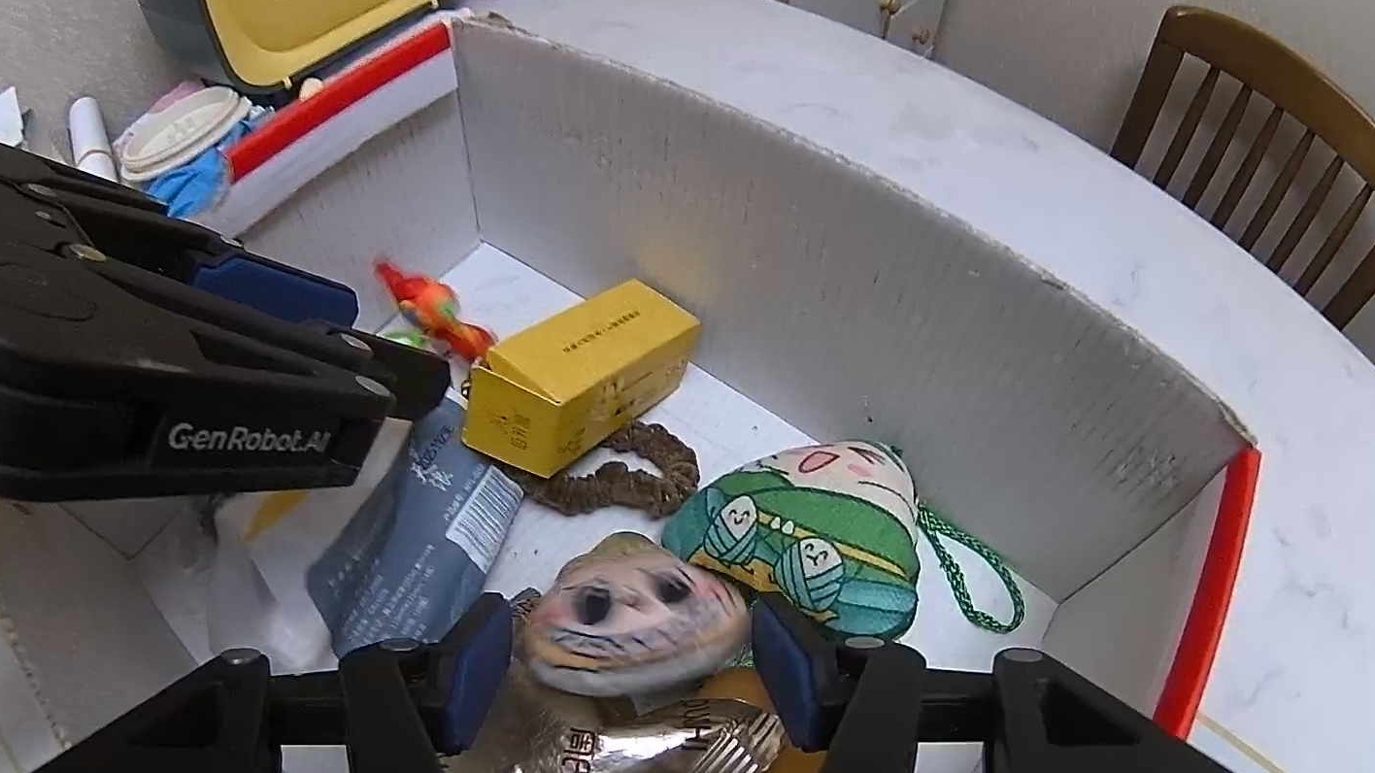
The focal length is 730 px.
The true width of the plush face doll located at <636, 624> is 1.7 inches.
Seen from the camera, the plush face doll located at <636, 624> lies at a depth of 6.2 inches.
